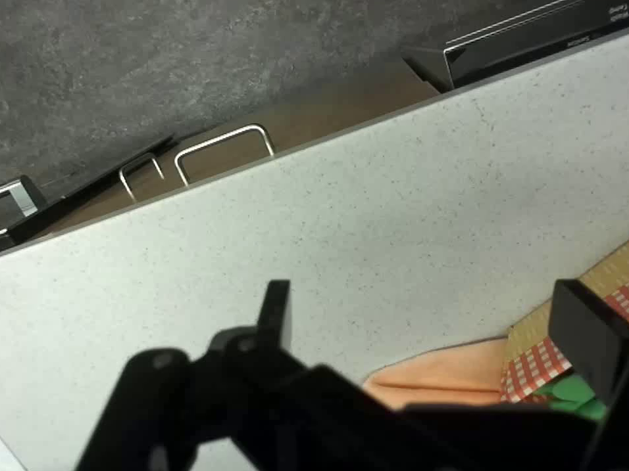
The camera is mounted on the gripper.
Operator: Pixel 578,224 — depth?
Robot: approximately 376 mm
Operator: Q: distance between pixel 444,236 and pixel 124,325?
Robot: approximately 318 mm
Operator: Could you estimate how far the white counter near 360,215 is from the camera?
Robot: approximately 399 mm
